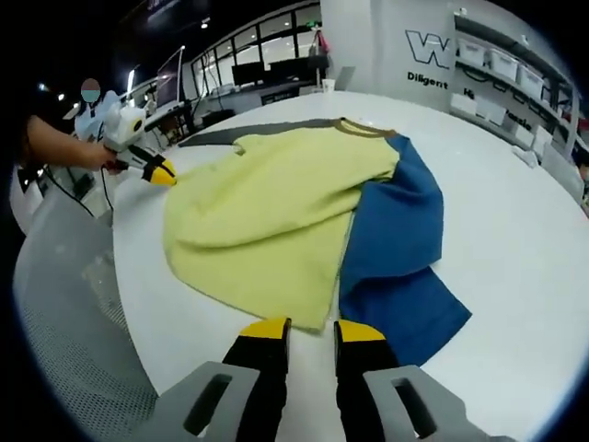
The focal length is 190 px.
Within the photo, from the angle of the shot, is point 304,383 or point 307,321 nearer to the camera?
point 304,383

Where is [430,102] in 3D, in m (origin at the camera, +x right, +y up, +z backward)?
(1.536, 1.567, -1.639)

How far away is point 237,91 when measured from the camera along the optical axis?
6.408 ft

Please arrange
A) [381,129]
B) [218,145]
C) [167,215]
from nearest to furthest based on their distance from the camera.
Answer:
[167,215]
[381,129]
[218,145]

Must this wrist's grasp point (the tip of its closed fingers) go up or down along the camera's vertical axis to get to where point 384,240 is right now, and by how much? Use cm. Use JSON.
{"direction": "up", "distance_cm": 4.7}

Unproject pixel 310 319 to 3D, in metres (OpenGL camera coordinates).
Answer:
(0.004, -0.059, -0.120)

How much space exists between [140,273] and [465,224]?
0.374 meters

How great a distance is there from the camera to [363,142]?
30.6 cm

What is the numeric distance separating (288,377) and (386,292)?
0.088 metres

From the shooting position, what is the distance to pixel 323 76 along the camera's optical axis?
2.019 m

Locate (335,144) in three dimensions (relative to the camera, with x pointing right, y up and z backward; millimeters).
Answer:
(51, 146, -306)

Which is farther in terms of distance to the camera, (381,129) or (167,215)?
(381,129)

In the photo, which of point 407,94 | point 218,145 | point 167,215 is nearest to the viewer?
point 167,215

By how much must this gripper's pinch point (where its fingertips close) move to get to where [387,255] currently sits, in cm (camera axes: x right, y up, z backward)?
(5.3, 3.6, -1.4)

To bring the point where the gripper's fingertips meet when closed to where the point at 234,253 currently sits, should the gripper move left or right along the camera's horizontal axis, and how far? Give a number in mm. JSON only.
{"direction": "left", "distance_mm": 75}

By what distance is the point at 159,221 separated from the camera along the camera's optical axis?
0.218 m

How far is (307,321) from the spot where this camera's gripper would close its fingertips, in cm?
1.4

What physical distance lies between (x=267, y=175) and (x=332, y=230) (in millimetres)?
133

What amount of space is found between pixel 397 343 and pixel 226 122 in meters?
0.720

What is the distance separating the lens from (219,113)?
2095mm

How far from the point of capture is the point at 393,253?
0.466ft

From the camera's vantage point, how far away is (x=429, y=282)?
0.421 feet

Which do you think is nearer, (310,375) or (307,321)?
(310,375)

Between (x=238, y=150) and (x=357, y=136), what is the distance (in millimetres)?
221

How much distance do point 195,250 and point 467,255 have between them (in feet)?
0.886

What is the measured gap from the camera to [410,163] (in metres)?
0.236

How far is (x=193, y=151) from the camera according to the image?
1.311 feet
